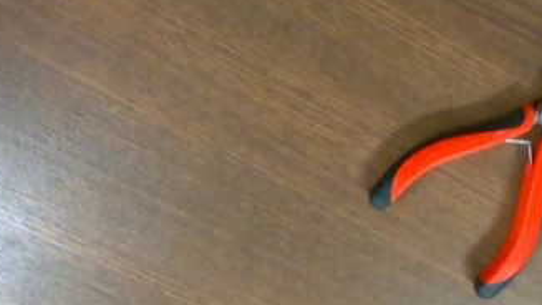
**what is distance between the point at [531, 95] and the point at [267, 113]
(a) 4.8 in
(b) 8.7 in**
(a) 4.8 in

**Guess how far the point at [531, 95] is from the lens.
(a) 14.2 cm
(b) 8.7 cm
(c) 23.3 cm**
(c) 23.3 cm

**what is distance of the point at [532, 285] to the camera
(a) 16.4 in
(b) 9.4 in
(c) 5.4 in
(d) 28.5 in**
(b) 9.4 in

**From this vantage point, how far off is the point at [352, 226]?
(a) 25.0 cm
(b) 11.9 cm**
(a) 25.0 cm

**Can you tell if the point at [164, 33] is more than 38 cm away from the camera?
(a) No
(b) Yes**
(a) No

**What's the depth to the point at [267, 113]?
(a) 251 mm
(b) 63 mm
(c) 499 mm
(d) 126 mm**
(a) 251 mm

